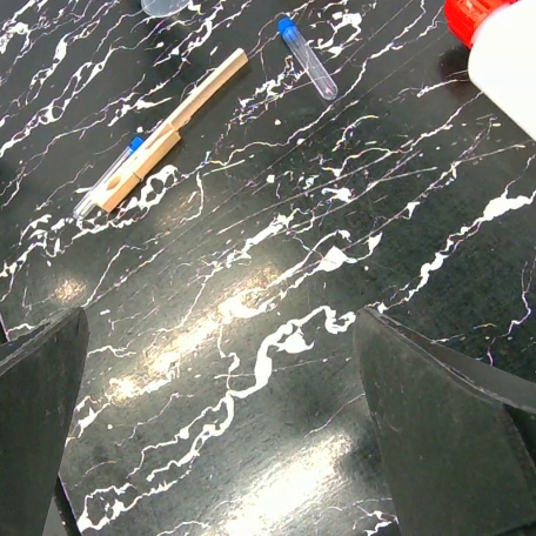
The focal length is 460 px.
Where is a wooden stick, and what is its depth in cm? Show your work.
Location: (111, 192)
Edge pixels: (99, 204), (246, 57)
Span in pixels = sqrt((246 - 99)^2 + (204 - 57)^2) = 208 px
Actual span: about 17.4 cm
Distance = focal length * actual span / span in pixels = 460 * 17.4 / 208 = 38.5 cm
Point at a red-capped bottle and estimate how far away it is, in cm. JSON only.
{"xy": [531, 45], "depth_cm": 25.8}
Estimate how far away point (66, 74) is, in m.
0.46
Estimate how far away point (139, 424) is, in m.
0.33
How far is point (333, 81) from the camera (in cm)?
35.0
